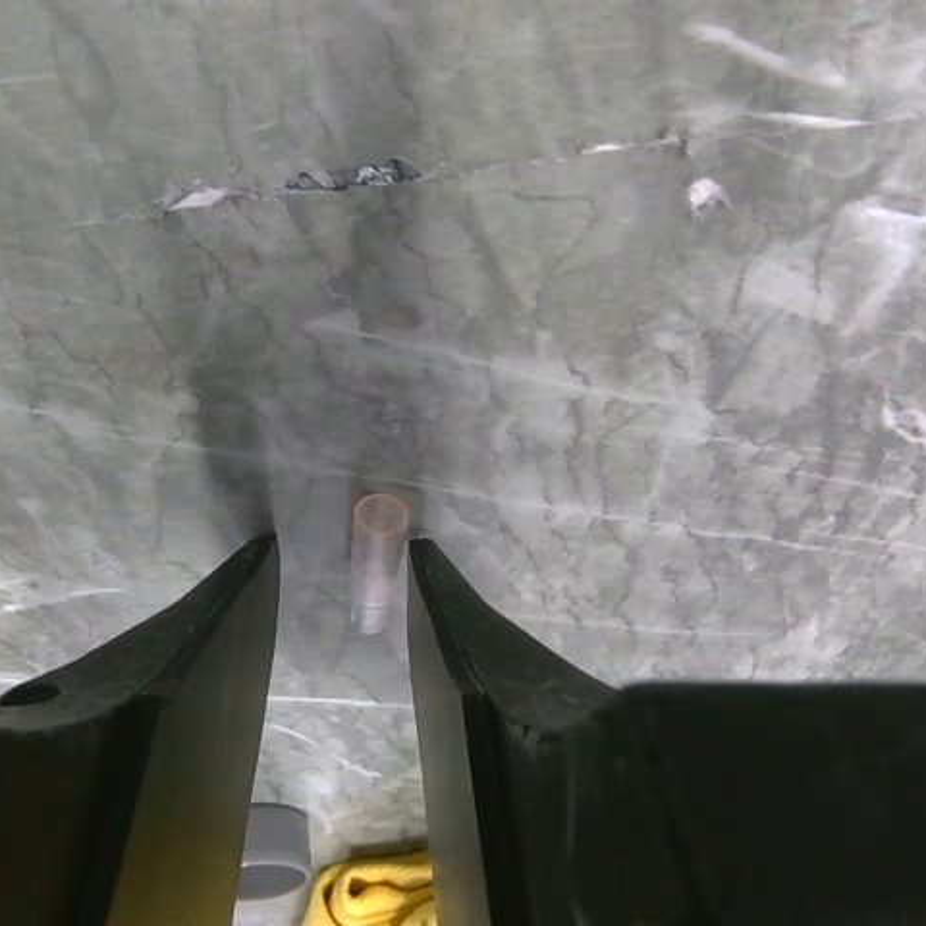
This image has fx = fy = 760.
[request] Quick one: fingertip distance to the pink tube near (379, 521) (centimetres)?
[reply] 1.1 centimetres
